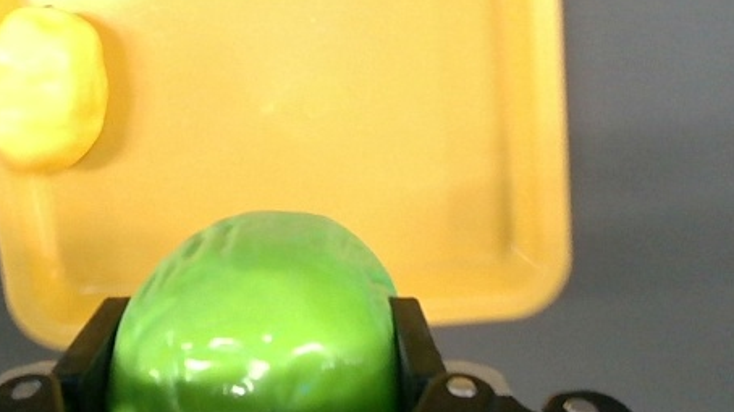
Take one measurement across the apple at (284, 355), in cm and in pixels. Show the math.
True size: about 5.8 cm
Endpoints: (113, 355), (395, 355)
Apparent size = 395 - 113 = 282 px
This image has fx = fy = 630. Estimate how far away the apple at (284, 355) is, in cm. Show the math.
Distance from the camera = focal length * true size / apparent size = 630 * 5.8 / 282 = 13.0 cm
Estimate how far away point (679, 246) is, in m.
0.385
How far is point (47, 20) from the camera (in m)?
0.332
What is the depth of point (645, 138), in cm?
37.5
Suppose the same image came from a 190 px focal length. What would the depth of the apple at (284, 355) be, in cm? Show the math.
Distance from the camera = focal length * true size / apparent size = 190 * 5.8 / 282 = 3.9 cm
